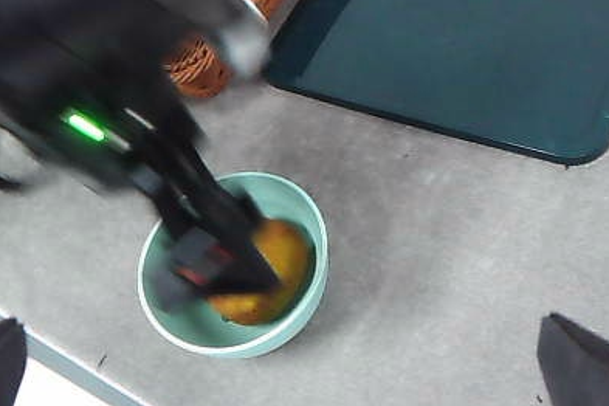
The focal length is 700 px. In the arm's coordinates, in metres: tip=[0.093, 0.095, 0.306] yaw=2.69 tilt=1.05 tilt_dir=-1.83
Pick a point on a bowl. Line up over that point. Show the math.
Bowl: pixel (208, 330)
Spot straight below the gripper: below the picture
Error right in the picture: about -0.134 m
Error up in the picture: about 0.129 m
Picture right, in the arm's axes = (cos(yaw), sin(yaw)) = (cos(2.69), sin(2.69)) = (-0.900, 0.436)
Picture up, in the arm's axes = (-sin(yaw), cos(yaw)) = (-0.436, -0.900)
Move = error right * picture right + error up * picture up = -0.134 * (-0.900, 0.436) + 0.129 * (-0.436, -0.900) = (0.064, -0.175) m
Goal = tip + move = (0.093, 0.095) + (0.064, -0.175) = (0.157, -0.080) m
Distance to move = sqrt(0.064^2 + (-0.175)^2) = 0.186 m
Lined up before the move (within 0.02 m)? 0.186 >= 0.02, so no
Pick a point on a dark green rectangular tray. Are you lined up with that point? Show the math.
Dark green rectangular tray: pixel (471, 48)
Spot straight below the gripper: below the picture
Error right in the picture: about 0.055 m
Error up in the picture: about 0.333 m
Picture right, in the arm's axes = (cos(yaw), sin(yaw)) = (cos(2.69), sin(2.69)) = (-0.900, 0.436)
Picture up, in the arm's axes = (-sin(yaw), cos(yaw)) = (-0.436, -0.900)
Move = error right * picture right + error up * picture up = 0.055 * (-0.900, 0.436) + 0.333 * (-0.436, -0.900) = (-0.195, -0.276) m
Goal = tip + move = (0.093, 0.095) + (-0.195, -0.276) = (-0.102, -0.181) m
Distance to move = sqrt((-0.195)^2 + (-0.276)^2) = 0.338 m
Lined up (within 0.02 m)? 0.338 >= 0.02, so no
